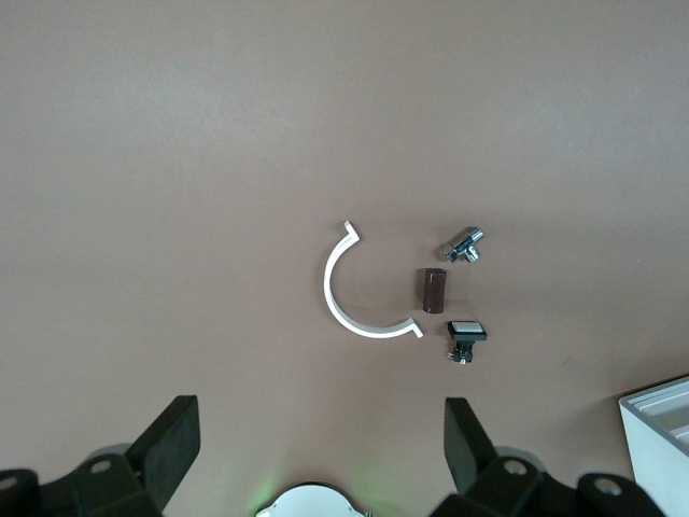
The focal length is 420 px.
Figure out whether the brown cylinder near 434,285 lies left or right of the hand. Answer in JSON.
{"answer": "right"}
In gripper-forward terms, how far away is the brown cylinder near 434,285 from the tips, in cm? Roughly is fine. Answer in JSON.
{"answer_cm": 43}
